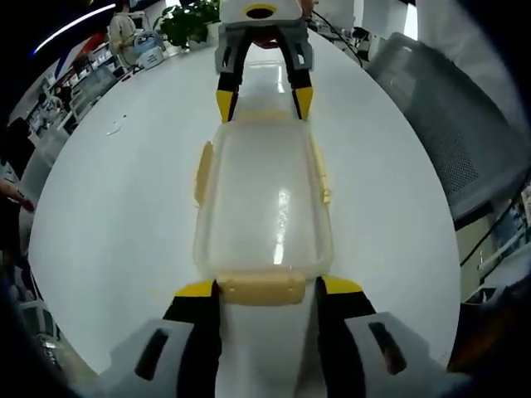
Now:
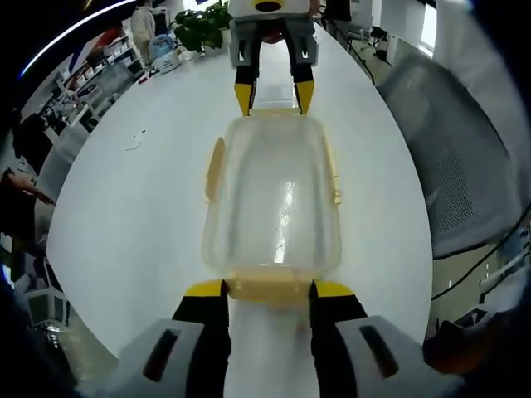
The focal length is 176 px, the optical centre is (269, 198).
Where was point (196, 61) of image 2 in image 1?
[180, 56]
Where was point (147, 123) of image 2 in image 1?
[129, 112]
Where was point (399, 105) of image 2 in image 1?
[389, 85]
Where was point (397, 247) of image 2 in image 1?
[419, 209]
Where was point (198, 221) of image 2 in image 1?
[183, 195]
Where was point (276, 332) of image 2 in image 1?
[300, 333]
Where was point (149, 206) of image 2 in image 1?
[127, 187]
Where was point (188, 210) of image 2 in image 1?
[171, 184]
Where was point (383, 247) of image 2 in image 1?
[407, 209]
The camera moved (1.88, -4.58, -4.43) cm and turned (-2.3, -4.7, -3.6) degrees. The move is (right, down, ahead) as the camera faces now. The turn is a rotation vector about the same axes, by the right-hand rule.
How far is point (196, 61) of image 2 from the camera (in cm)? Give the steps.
Same point in image 1: (180, 56)
Lens distortion: too large to triangulate
Estimated depth ≈ 54.9 cm
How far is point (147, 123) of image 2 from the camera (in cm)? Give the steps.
Same point in image 1: (129, 112)
Lens distortion: too large to triangulate
Estimated depth ≈ 35.3 cm
